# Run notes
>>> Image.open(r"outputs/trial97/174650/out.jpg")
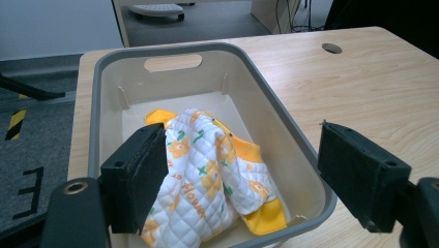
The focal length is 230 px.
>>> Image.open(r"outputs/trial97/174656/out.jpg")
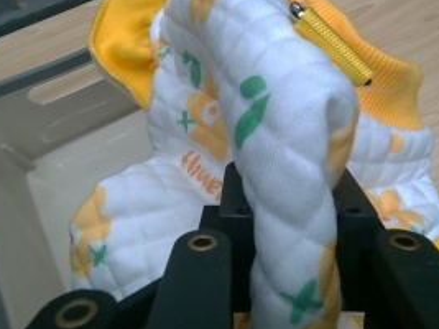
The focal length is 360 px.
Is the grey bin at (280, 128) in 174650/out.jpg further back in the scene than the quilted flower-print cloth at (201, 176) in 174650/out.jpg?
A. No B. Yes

B.

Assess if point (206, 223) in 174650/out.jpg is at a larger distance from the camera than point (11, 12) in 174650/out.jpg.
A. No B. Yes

A.

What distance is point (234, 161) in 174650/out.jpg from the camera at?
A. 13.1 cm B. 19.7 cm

B.

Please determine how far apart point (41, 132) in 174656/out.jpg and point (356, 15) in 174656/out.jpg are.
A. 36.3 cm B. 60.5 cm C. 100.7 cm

A.

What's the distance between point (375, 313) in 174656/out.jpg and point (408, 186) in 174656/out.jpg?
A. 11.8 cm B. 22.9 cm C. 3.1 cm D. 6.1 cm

D.

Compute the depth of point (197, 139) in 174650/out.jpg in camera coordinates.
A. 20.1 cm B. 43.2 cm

A.

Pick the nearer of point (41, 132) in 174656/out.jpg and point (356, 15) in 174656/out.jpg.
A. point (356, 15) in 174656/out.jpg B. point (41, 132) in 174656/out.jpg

B.

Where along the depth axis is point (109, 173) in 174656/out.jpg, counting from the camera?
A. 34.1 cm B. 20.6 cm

A.

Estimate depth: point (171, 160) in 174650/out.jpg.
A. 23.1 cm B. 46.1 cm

A.

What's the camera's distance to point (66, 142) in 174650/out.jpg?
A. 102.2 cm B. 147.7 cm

A.

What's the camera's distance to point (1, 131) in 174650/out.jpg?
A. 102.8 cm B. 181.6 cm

A.

